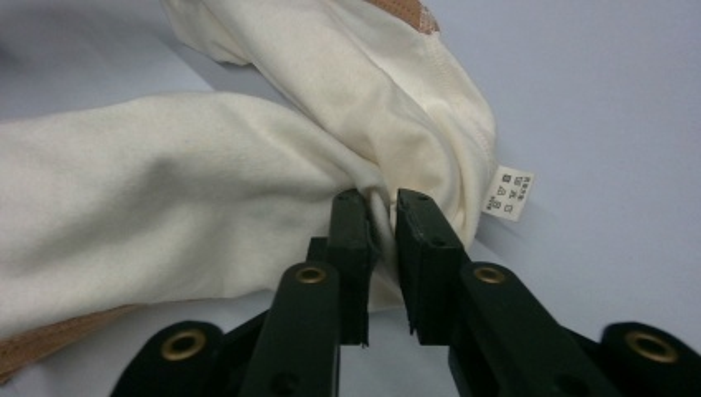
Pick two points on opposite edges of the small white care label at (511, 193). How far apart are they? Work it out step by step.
Physical span ≈ 1.1 cm
Endpoints: (491, 186), (526, 199)
Span in the image = √((526 − 491)² + (199 − 186)²) = 37 px
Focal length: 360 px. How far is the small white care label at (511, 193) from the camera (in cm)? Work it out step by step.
Distance from the camera = focal length × physical span / span in the image = 360 × 1.1 / 37 = 10.7 cm
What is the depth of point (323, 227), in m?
0.11
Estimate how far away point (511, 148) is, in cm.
16.6
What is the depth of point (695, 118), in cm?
17.4
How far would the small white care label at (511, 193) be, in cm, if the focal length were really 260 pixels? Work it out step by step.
Distance from the camera = focal length × physical span / span in the image = 260 × 1.1 / 37 = 7.7 cm
